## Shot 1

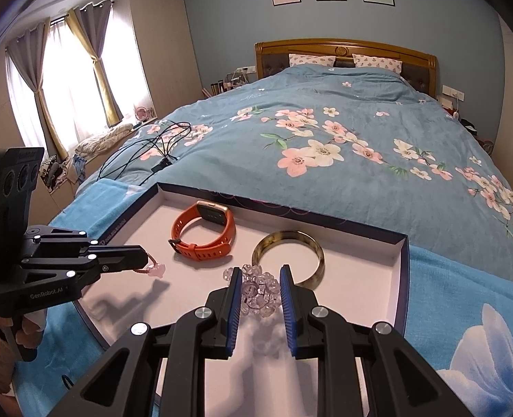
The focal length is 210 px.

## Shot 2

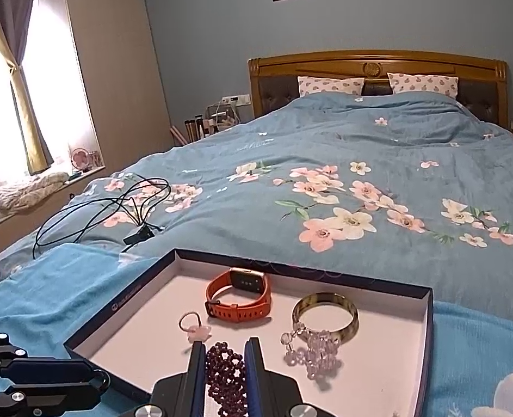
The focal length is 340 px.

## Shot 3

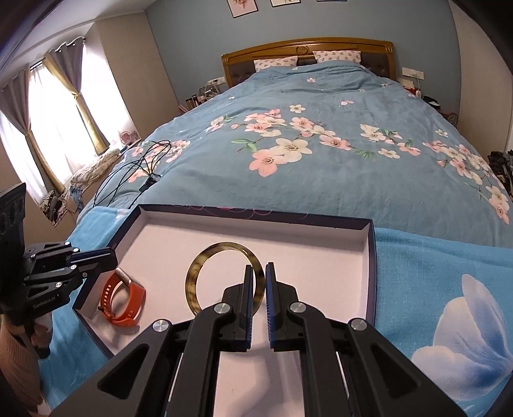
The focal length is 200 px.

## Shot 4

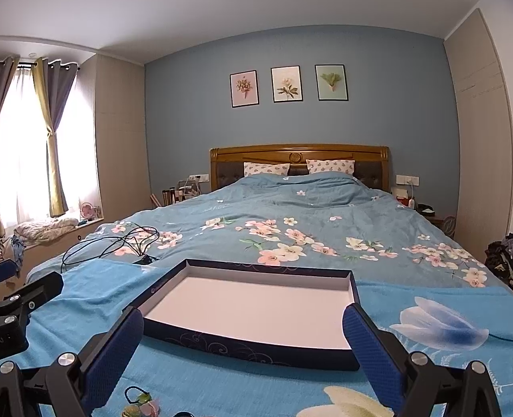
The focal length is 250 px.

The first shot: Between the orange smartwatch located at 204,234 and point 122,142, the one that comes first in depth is the orange smartwatch located at 204,234.
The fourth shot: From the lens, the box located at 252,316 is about 313 millimetres away.
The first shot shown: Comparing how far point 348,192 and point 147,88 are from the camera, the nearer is point 348,192.
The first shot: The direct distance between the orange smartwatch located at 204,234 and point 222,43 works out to 2668 millimetres.
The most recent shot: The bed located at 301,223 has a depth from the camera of 1028 millimetres.
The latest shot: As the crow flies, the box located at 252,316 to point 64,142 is 2759 millimetres.
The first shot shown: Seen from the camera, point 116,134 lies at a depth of 1731 millimetres.
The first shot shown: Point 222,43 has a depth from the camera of 1928 millimetres.
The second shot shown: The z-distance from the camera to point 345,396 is 216 millimetres.
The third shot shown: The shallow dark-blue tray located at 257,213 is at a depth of 188 millimetres.
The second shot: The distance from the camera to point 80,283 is 407 millimetres.
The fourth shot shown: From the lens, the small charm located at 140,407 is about 149 millimetres away.
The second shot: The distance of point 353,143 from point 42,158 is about 2231 millimetres.
